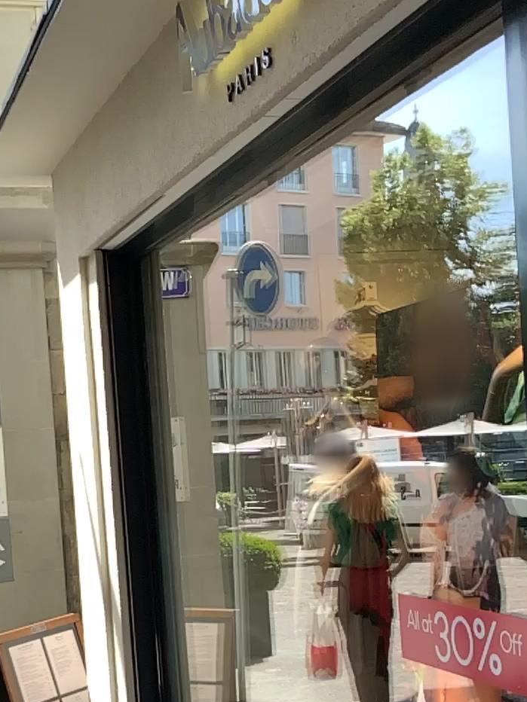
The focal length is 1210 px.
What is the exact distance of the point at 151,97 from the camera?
4.25 meters

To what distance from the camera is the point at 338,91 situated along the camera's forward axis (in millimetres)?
3066

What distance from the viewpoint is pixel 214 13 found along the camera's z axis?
135 inches

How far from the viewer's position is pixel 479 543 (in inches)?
137

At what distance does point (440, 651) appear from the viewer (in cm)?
282

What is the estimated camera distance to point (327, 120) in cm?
324

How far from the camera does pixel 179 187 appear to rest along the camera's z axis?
3962mm

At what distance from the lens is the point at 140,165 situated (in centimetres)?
440

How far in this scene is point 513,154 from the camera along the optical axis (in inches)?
97.7
